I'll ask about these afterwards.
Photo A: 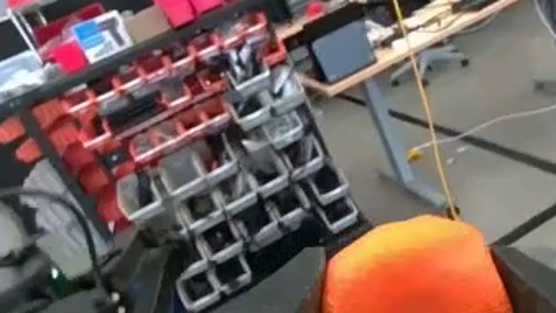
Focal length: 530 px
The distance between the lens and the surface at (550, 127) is 270 centimeters.
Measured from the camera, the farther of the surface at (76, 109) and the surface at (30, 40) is the surface at (30, 40).
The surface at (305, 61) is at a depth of 242 centimeters.
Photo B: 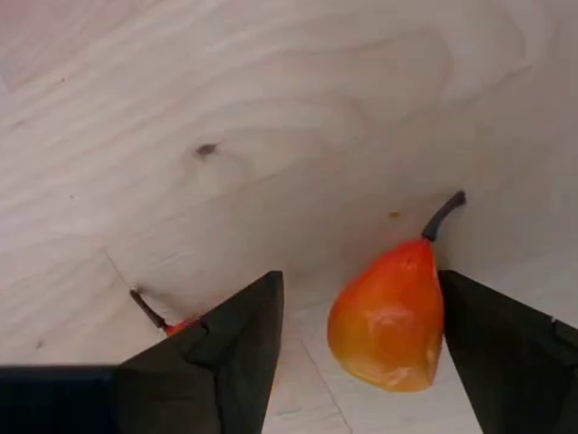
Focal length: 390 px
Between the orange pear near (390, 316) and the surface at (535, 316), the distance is 3 centimeters.
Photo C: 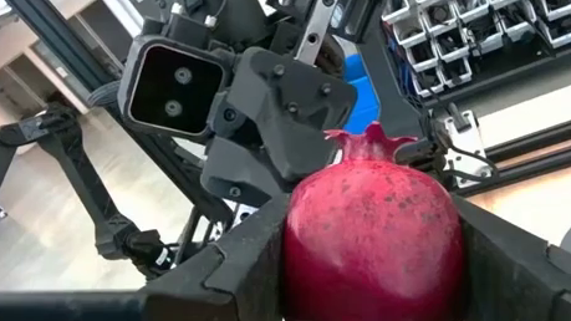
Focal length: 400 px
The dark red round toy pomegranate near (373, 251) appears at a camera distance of 8 centimeters.
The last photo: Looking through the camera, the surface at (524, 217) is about 50 centimeters away.
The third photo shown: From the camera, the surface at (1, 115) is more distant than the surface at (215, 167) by 452 centimeters.
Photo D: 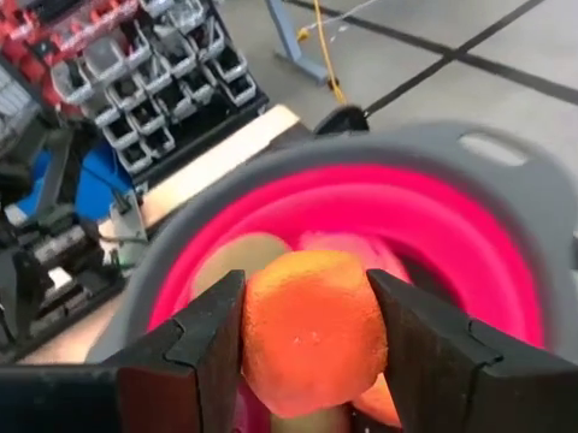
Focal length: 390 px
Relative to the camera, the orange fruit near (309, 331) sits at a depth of 9 centimeters.
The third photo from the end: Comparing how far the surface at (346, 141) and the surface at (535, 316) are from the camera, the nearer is the surface at (535, 316).
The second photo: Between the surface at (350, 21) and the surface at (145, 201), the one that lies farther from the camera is the surface at (145, 201).
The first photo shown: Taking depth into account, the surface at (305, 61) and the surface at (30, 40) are 275 centimeters apart.
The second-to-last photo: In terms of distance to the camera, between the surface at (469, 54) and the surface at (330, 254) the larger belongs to the surface at (469, 54).
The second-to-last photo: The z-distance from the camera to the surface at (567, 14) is 182 centimeters.
